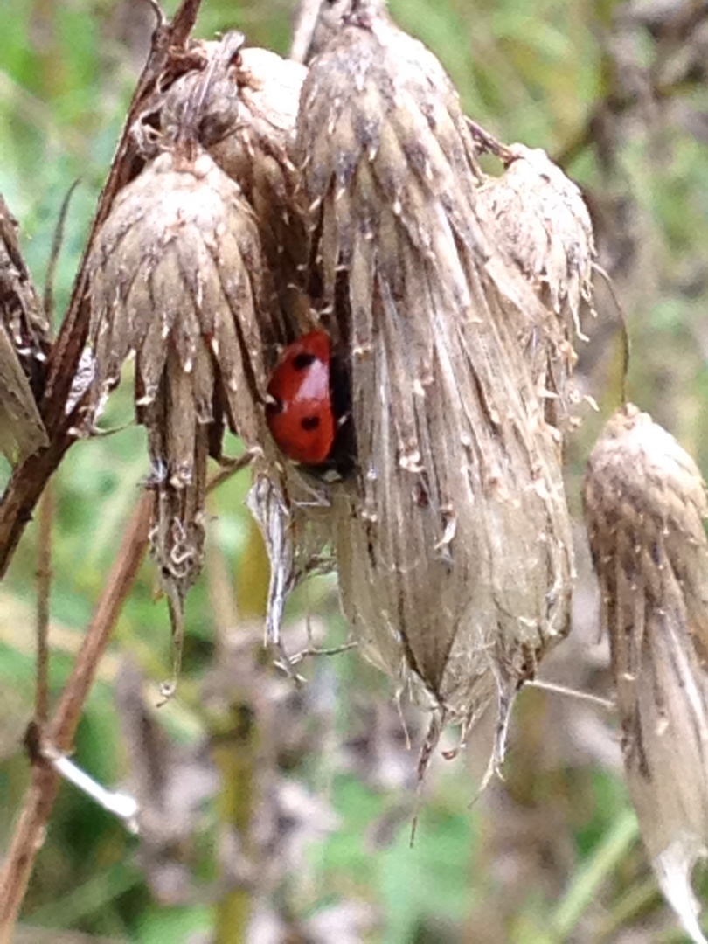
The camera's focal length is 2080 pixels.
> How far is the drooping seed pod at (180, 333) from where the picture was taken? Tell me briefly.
The camera is 8.9 centimeters from the drooping seed pod at (180, 333).
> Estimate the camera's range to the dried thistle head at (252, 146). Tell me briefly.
It's 9.4 centimeters away.
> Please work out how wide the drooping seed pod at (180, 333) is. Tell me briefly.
It's about 0.7 centimeters across.
